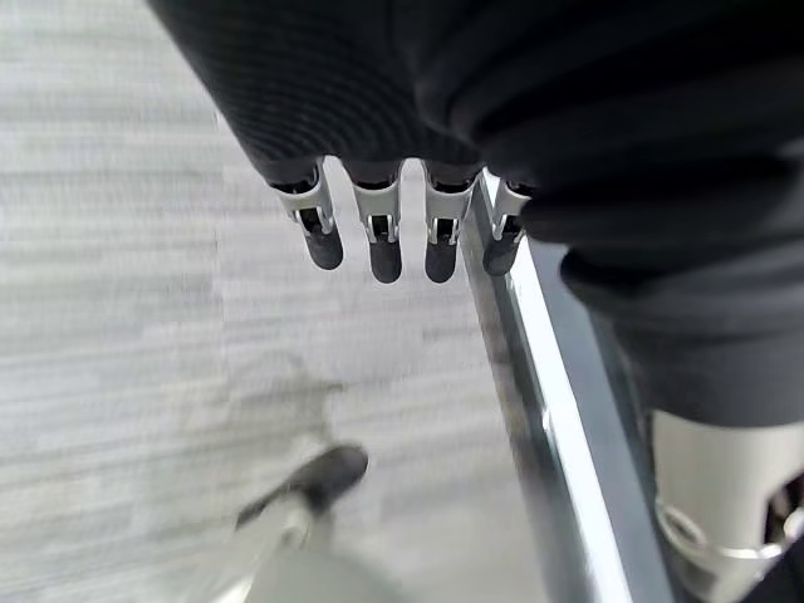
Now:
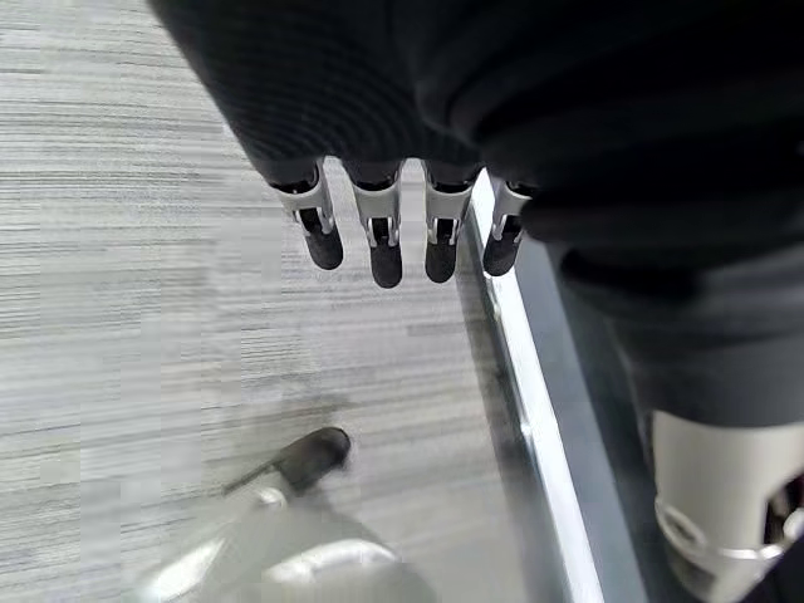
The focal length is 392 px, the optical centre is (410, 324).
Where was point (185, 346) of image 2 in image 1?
[190, 360]
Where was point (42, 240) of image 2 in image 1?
[29, 248]
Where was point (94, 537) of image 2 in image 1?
[103, 566]
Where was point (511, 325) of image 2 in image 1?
[540, 338]
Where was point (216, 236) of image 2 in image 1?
[219, 241]
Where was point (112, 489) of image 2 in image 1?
[119, 515]
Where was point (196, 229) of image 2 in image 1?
[197, 233]
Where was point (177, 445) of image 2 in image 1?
[186, 466]
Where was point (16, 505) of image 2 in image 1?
[18, 535]
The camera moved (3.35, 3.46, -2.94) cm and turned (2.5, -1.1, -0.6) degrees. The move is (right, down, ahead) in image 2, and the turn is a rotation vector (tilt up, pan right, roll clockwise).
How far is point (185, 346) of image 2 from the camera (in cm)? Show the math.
Match in image 1: (190, 360)
Lens distortion: small
With the camera's turn undone = (190, 360) rotated by (-2.5, 1.1, 0.6) degrees = (198, 375)
Shift in y = 375 - 346 = 29 px
Pixels from centre = 375 - 324 = 51 px
Depth = (focal length * move down - pixels from centre * move ahead) / shift = (392 * 3.46 - 51 * (-2.94)) / 29 = (1356.32 - (-149.94)) / 29 = 1506.26 / 29 = 51.9 cm
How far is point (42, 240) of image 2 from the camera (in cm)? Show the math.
Match in image 1: (29, 248)
Lens distortion: small
With the camera's turn undone = (29, 248) rotated by (-2.5, 1.1, 0.6) degrees = (47, 263)
Shift in y = 263 - 240 = 23 px
Pixels from centre = 263 - 324 = -61 px
Depth = (focal length * move down - pixels from centre * move ahead) / shift = (392 * 3.46 - (-61) * (-2.94)) / 23 = (1356.32 - 179.34) / 23 = 1176.98 / 23 = 51.2 cm
